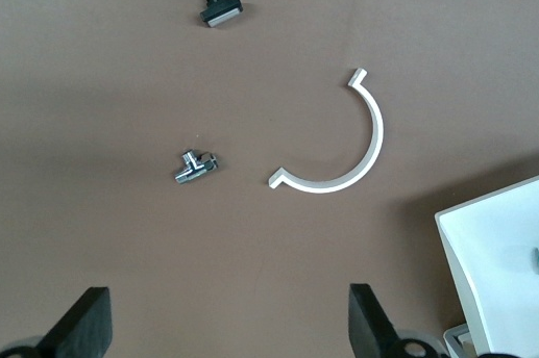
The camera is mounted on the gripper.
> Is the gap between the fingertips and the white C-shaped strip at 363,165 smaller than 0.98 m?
Yes
